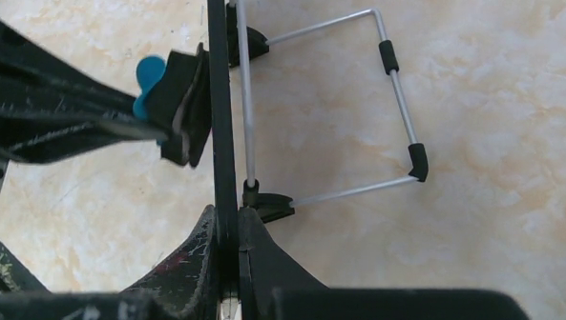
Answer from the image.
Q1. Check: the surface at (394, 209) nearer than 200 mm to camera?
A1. No

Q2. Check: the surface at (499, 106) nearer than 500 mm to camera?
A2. Yes

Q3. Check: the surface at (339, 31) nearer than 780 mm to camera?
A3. Yes

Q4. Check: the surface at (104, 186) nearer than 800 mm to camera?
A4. Yes

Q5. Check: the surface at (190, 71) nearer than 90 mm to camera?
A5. No

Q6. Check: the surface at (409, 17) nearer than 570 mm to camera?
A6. Yes

